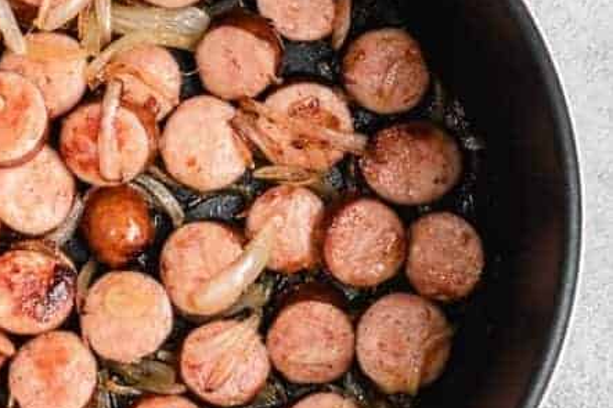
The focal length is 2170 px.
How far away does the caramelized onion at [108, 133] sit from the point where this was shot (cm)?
Approximately 72.5 cm.
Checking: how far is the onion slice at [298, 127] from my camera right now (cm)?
Approximately 73.5 cm.
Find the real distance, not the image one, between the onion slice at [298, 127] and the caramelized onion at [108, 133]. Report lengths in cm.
Approximately 6.4 cm.
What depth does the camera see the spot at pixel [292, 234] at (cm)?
Approximately 73.0 cm.
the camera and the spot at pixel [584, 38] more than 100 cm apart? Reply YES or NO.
NO.
